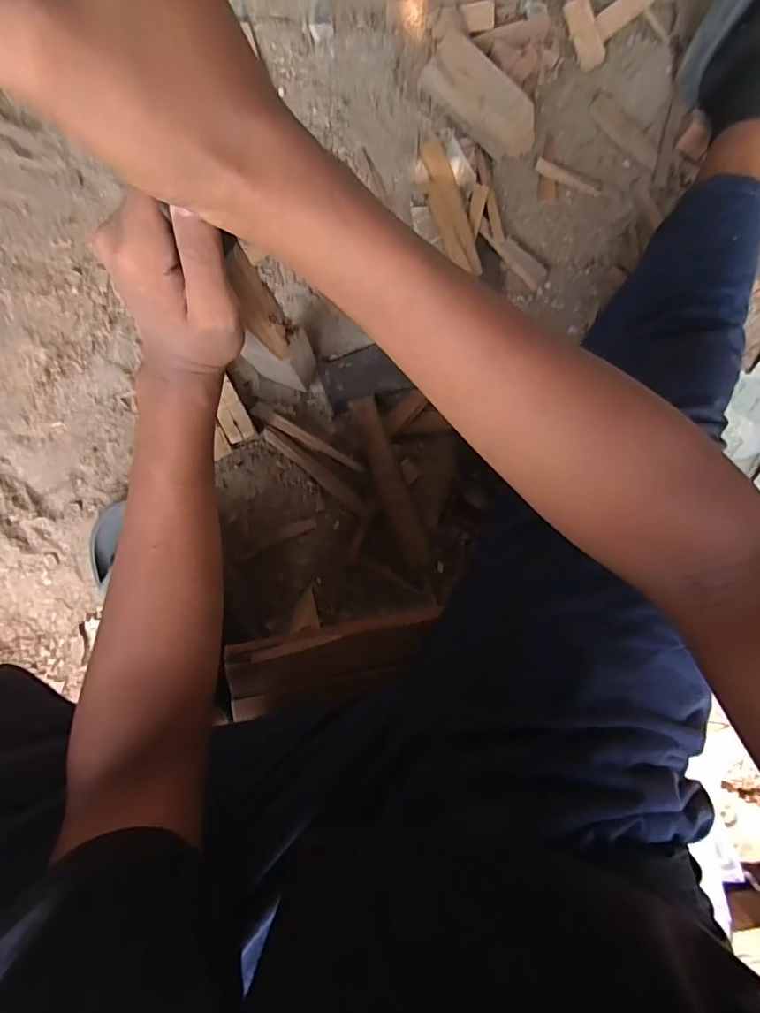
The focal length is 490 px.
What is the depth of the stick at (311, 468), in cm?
57.3
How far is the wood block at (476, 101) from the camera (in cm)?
55.4
